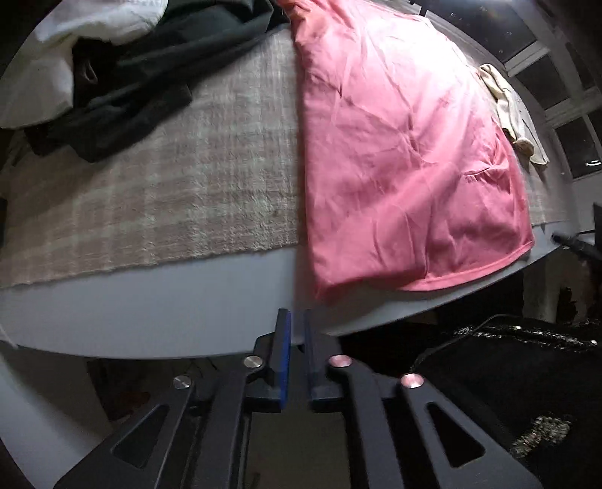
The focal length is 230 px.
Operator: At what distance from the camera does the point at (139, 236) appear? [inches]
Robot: It's roughly 7.3in from the lens.
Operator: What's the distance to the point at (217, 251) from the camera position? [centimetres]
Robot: 19.6cm or so.
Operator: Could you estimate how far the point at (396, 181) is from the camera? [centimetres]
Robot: It's 22.5cm away.
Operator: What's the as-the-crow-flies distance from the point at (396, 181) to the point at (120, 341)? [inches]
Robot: My estimate is 13.2in.
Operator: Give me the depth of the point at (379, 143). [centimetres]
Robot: About 22.5cm from the camera.
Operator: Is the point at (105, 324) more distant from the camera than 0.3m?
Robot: No
